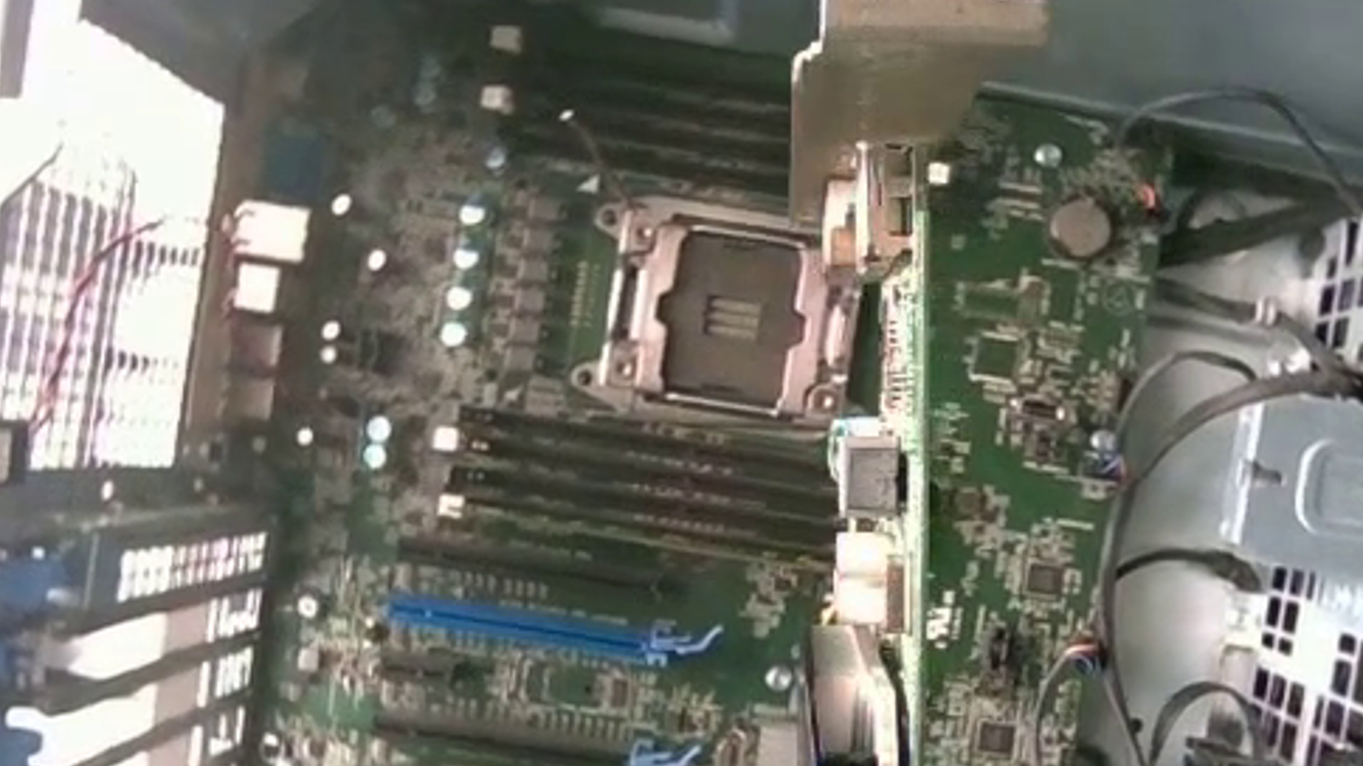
- The processor socket width?
- roughly 8.3 cm
- Please report the distance between the lens and the processor socket.
- roughly 38.3 cm
